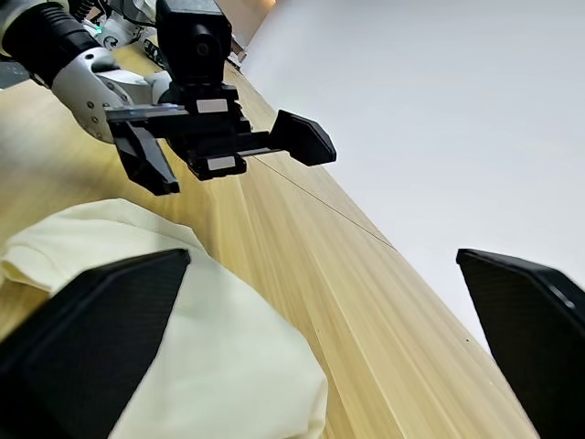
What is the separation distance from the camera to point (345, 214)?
78.5 cm

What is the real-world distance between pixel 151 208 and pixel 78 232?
100 millimetres

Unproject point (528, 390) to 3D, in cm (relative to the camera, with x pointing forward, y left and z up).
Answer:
(6.5, -5.5, -3.7)

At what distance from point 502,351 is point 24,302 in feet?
0.811

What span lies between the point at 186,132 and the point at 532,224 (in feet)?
2.225

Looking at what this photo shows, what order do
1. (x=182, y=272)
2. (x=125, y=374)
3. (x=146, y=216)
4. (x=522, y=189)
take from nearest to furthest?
(x=125, y=374), (x=182, y=272), (x=146, y=216), (x=522, y=189)

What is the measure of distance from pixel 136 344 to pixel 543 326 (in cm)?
9.7

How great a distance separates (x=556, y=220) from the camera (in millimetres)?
550

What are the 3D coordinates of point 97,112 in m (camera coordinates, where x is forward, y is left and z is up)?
(0.249, 0.181, 0.110)

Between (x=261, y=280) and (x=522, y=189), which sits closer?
(x=261, y=280)

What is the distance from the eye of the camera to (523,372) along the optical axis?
2.65 inches

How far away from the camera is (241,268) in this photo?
32.0 cm

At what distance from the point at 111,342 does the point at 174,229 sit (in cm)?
22.8

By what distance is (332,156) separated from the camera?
0.213 m

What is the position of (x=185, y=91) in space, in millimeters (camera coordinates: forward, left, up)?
(217, 89, 113)

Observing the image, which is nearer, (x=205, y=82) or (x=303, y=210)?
(x=205, y=82)

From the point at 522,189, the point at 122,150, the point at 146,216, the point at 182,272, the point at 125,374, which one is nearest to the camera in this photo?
the point at 125,374

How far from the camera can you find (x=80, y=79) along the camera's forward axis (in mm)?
238

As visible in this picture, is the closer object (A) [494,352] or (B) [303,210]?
(A) [494,352]

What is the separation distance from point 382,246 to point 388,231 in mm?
50

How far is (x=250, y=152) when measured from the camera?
0.251 meters

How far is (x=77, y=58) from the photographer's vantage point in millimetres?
234

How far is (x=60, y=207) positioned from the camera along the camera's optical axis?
24.2cm
